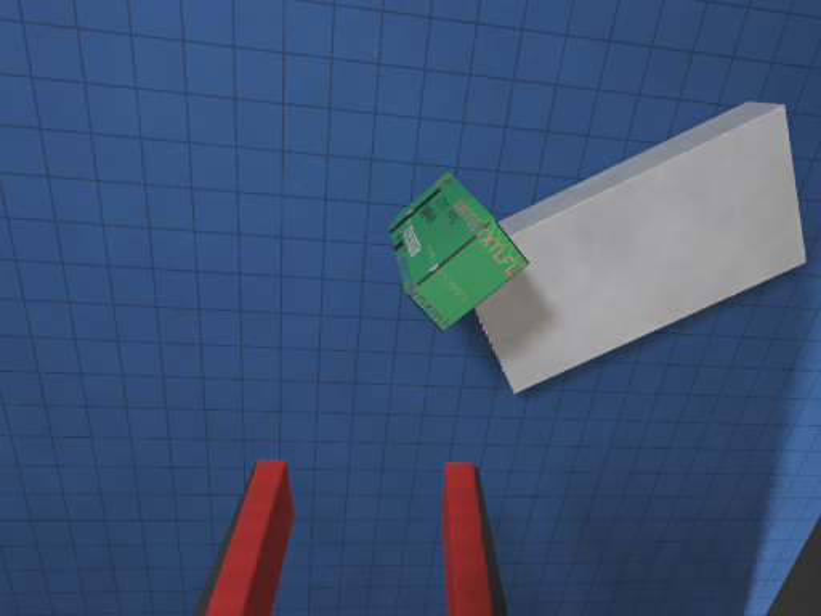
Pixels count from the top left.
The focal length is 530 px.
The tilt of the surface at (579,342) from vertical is 90°.
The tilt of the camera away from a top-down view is 25°.
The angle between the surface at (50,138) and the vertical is 90°.
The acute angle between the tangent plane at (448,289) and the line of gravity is 90°.
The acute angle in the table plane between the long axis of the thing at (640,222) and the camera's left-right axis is 25°.
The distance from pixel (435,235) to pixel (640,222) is 5 inches.
